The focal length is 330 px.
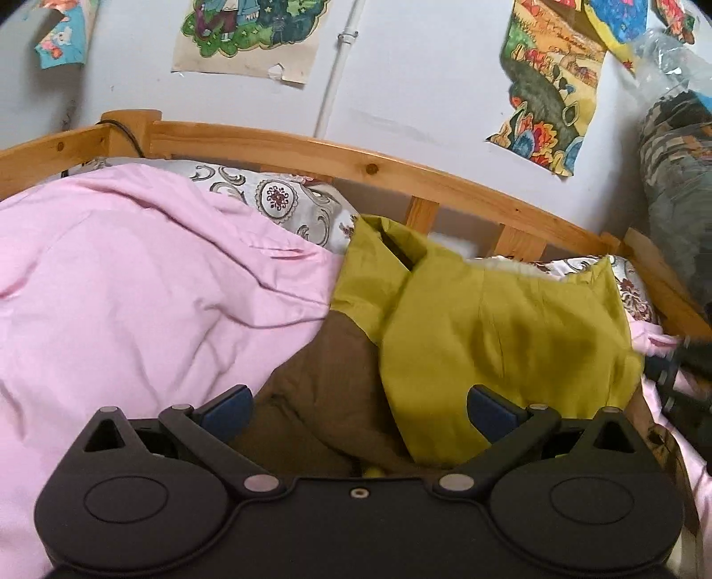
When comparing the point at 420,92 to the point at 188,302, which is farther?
the point at 420,92

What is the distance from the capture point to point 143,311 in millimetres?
221

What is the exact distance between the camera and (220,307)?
0.302 meters

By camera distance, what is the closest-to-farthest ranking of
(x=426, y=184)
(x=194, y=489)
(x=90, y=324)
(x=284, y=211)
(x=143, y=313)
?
(x=194, y=489)
(x=90, y=324)
(x=143, y=313)
(x=284, y=211)
(x=426, y=184)

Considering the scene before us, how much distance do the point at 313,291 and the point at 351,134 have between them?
328 millimetres

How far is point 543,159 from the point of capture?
23.04 inches

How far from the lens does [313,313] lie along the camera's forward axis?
382 millimetres

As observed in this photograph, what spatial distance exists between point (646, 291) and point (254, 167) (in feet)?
2.599

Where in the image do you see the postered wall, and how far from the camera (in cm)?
(445,103), 52.6 cm

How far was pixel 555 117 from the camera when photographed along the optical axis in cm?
53.4

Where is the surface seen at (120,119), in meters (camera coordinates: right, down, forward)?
(-0.412, -0.318, 0.392)

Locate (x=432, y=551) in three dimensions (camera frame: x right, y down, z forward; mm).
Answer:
(11, 39, 41)

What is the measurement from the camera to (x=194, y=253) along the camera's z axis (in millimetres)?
285

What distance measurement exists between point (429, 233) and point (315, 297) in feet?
1.002

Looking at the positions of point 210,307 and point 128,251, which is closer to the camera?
point 128,251

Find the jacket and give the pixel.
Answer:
(490, 321)

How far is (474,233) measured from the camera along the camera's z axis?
61.1cm

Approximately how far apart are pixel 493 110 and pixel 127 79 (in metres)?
0.736

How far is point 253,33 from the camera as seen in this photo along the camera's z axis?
0.426m
